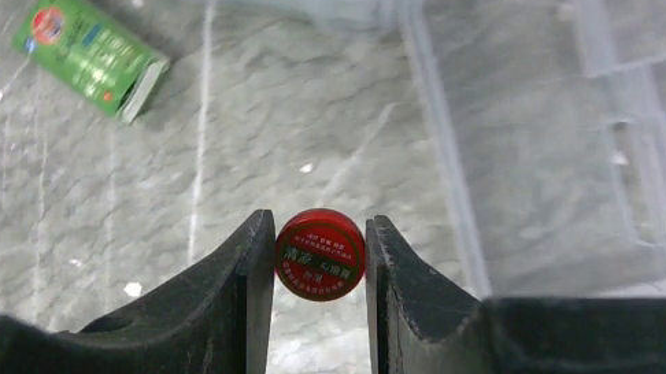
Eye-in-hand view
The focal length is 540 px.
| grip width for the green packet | 3 cm |
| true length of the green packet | 6 cm |
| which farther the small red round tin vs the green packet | The green packet |
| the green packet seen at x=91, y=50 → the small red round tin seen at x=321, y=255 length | 14 cm |
